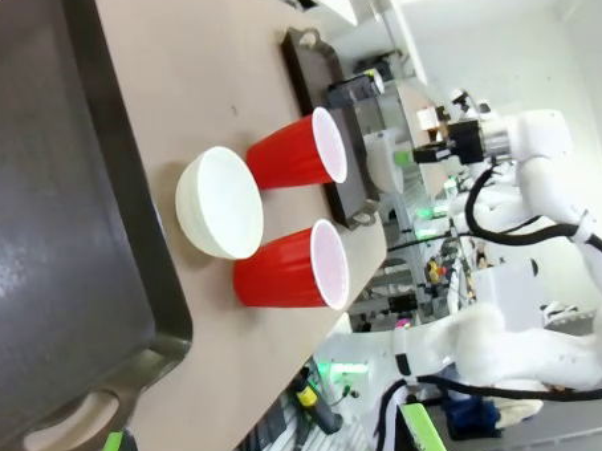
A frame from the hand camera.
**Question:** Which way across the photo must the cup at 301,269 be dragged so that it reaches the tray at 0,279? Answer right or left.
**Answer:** Left.

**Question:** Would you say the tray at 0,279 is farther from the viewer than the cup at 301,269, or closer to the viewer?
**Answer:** Closer.

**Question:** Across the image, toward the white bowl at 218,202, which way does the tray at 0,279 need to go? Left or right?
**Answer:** Right.

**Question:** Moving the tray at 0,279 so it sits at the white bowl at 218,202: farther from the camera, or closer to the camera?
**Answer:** Farther.

